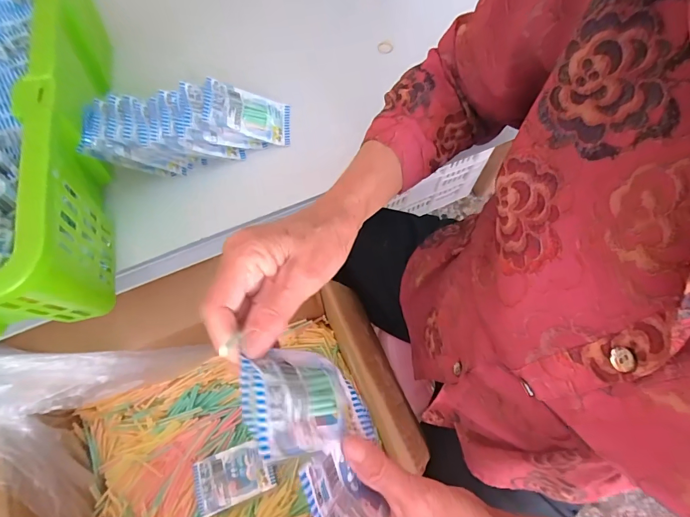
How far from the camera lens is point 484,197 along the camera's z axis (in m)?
1.274

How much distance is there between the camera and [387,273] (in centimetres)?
63.1

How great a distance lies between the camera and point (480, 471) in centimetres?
42.6

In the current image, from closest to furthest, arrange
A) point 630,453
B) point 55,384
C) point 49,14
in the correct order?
1. point 630,453
2. point 49,14
3. point 55,384

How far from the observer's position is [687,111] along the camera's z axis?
6.88 inches

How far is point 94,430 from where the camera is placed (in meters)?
0.545

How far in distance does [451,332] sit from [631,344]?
175 millimetres

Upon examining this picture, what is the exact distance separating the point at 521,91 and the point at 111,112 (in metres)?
0.406

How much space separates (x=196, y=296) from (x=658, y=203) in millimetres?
453

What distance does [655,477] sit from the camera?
21.7 cm

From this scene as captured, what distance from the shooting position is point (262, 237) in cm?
23.1

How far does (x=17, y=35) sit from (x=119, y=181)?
0.634 ft

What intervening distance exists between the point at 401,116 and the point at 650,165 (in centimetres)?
17.9

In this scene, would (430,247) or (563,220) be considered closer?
(563,220)

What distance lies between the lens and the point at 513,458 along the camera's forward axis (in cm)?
38.9

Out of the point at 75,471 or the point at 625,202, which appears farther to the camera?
the point at 75,471

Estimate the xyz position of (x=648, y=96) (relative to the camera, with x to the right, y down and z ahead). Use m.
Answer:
(0.148, -0.079, 0.188)

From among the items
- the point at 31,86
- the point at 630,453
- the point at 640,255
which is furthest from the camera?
the point at 31,86

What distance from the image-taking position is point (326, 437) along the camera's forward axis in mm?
235

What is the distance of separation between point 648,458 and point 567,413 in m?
0.047

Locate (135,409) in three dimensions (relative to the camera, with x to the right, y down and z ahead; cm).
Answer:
(-30.4, 22.0, 55.8)

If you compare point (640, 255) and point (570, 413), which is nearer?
point (640, 255)

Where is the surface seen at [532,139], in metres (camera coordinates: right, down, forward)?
(0.115, -0.073, 0.236)
